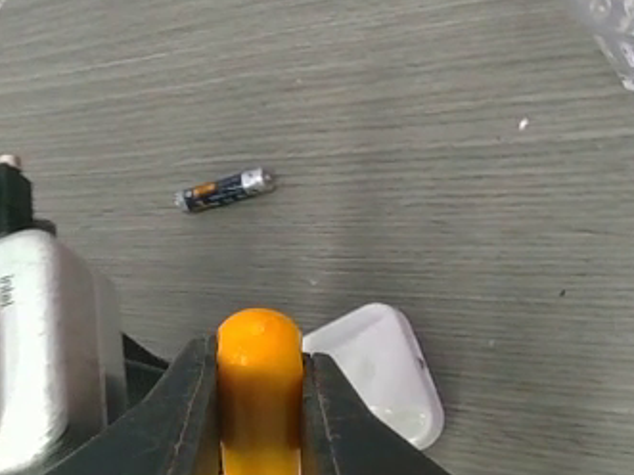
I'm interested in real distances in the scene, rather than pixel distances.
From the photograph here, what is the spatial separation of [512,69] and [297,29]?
0.092 meters

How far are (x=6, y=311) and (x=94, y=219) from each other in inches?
8.80

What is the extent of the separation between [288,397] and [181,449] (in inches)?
1.66

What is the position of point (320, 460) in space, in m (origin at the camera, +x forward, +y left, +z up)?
(0.088, 0.000, -0.026)

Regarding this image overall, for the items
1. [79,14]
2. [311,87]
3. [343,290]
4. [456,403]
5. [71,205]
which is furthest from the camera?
[79,14]

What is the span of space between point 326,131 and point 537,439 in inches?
5.29

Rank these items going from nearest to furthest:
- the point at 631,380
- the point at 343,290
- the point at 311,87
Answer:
the point at 631,380
the point at 343,290
the point at 311,87

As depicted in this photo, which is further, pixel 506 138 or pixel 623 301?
pixel 506 138

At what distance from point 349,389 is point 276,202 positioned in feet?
0.600

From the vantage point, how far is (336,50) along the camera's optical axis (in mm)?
295

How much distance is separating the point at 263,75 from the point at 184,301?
0.322ft

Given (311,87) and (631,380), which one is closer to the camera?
(631,380)

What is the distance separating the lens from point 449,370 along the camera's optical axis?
0.246 metres

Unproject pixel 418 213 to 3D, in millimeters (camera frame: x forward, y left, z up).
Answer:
(264, -35, 8)

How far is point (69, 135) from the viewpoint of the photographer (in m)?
0.360

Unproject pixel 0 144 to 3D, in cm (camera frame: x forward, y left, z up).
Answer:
(38.4, 16.5, 4.8)

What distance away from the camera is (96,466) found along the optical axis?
82 mm

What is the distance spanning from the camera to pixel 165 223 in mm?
319

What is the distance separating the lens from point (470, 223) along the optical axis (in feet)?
0.834

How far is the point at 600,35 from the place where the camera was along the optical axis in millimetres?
197

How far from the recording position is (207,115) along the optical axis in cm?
32.0

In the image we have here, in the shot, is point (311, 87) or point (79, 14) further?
point (79, 14)

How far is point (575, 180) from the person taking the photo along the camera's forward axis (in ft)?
0.791
